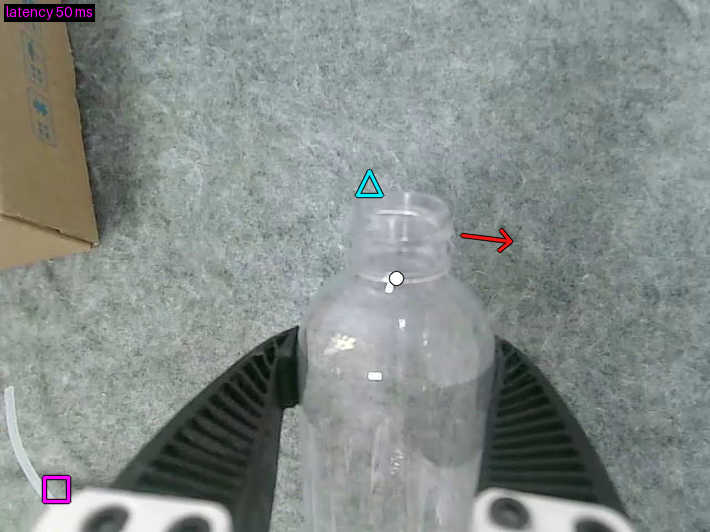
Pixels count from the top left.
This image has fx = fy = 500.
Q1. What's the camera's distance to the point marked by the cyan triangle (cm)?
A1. 21.1

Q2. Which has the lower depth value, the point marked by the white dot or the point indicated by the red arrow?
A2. point marked by the white dot

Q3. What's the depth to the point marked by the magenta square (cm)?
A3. 19.6

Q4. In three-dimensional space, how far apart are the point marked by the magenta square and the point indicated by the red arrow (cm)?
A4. 20.6

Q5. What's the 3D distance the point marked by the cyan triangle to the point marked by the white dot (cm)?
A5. 9.3

